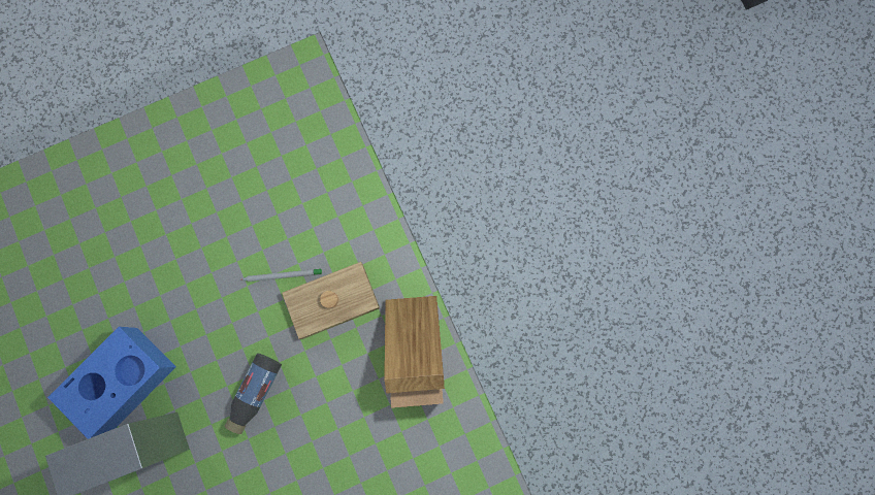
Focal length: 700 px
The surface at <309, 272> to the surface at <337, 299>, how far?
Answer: 7.6 centimetres
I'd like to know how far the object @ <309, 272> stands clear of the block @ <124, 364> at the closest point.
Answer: 17.2 centimetres
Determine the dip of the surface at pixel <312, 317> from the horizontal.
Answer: 0°
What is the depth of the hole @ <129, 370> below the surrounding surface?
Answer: 2.1 centimetres
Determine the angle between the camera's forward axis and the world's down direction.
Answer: 8°
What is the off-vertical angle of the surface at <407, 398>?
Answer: 90°
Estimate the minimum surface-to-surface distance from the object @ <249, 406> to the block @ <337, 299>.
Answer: 4.9 centimetres
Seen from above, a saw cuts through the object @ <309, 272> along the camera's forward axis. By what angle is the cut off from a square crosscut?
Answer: 6°
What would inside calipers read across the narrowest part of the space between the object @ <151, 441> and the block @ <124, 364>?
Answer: 0.6 centimetres
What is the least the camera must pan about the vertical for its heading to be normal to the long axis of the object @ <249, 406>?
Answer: 64°
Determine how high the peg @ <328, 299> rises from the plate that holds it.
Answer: 1.7 centimetres
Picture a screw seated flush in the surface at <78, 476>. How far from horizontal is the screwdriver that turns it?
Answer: 90°
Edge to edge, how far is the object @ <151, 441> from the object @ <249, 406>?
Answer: 7.1 centimetres
